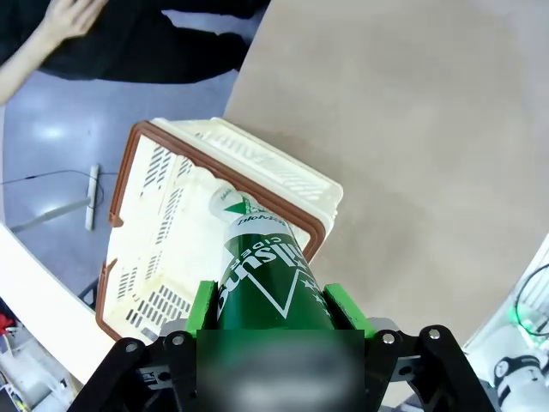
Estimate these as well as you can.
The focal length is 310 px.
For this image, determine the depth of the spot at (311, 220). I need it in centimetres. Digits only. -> 29.6
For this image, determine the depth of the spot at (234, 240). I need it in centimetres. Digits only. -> 16.8
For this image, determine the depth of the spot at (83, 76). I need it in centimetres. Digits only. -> 55.6
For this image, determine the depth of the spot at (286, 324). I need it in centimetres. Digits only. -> 10.3
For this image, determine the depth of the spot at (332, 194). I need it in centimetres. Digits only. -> 43.9
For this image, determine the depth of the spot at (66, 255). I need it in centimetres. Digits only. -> 215.9
